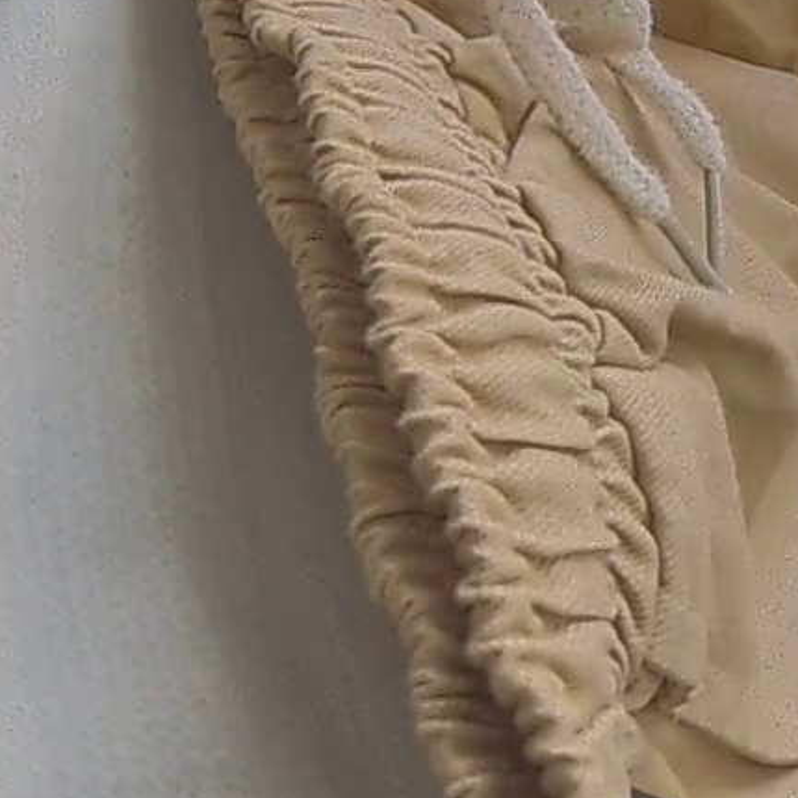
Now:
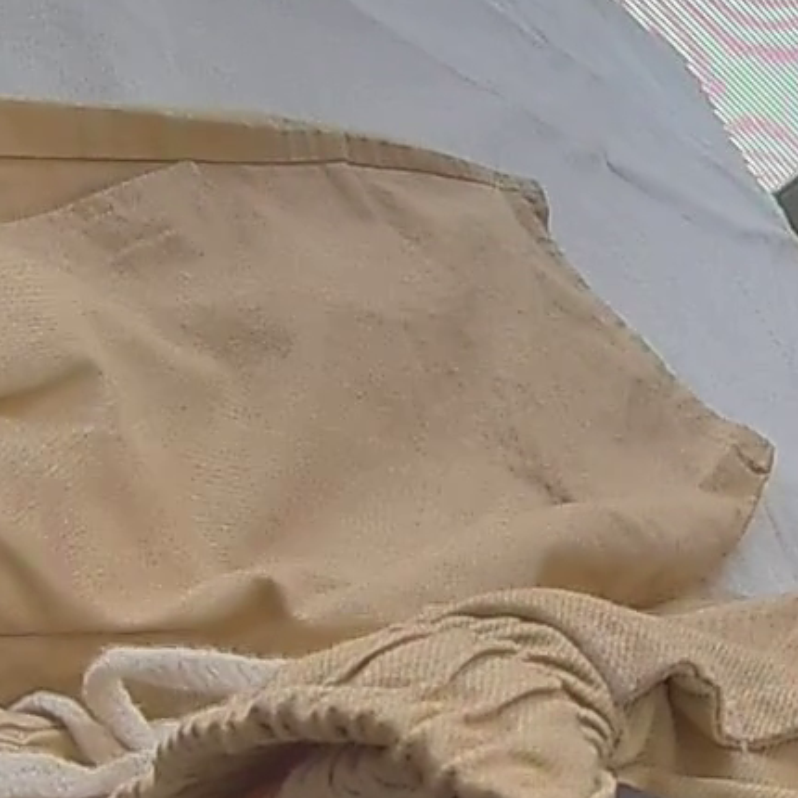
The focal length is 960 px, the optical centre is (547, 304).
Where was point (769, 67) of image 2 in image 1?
out of view
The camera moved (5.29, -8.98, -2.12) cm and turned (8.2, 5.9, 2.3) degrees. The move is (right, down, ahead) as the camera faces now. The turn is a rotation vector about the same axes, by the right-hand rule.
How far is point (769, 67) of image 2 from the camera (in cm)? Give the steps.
Match in image 1: out of view, so can't triangulate
Depth ~ 194.0 cm
